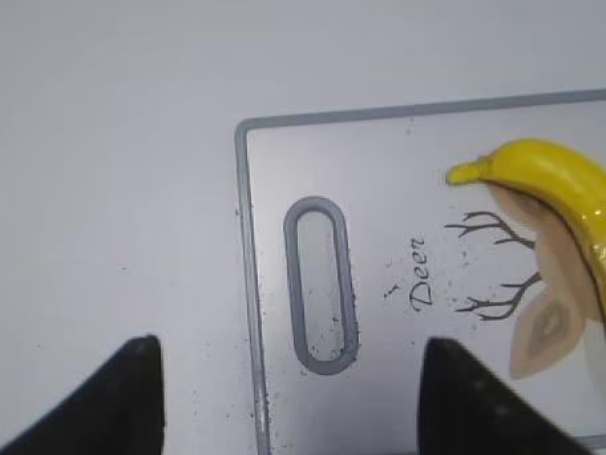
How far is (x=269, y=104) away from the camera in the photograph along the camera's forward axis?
43.1 centimetres

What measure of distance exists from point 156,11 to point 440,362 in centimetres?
39.2

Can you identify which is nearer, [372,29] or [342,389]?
[342,389]

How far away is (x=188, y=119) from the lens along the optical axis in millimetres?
431

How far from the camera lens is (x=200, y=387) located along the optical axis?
40.9cm

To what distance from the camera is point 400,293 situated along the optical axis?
1.350 feet

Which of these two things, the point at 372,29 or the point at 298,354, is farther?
the point at 372,29

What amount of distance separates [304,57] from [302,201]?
99 millimetres

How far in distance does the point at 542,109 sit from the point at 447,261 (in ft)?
0.383

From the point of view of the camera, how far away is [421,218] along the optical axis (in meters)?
0.417

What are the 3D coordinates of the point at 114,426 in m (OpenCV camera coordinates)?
(-0.026, 0.027, 0.090)

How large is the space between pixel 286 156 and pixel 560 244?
18.0cm

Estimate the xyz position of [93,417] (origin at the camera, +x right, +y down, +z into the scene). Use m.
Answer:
(-0.028, 0.025, 0.088)

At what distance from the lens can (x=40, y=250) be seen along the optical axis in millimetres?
421

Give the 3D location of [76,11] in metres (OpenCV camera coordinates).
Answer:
(-0.155, -0.148, 0.441)

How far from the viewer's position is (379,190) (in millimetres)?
420

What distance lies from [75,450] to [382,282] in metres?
0.342

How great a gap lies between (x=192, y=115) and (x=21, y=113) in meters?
0.115

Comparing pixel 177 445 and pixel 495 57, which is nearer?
pixel 177 445

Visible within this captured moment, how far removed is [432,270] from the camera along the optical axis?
0.413 m

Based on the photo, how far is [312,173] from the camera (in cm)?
42.2
